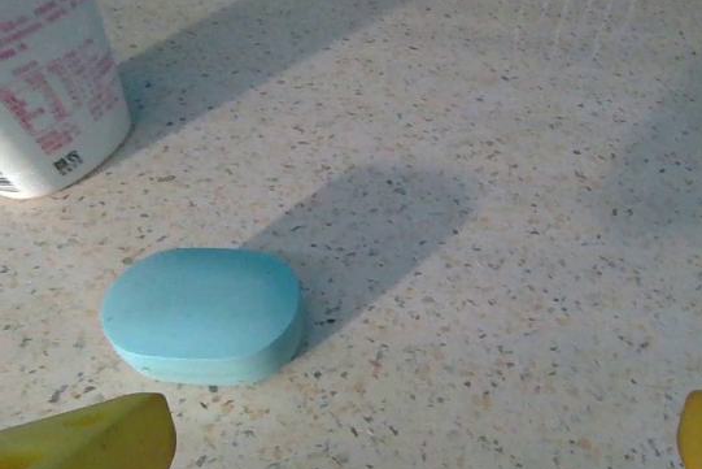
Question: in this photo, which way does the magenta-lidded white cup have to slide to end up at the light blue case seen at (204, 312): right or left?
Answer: Right

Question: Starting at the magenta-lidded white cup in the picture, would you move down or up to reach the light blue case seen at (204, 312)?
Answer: Down

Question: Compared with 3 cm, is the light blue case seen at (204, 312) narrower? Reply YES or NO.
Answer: NO

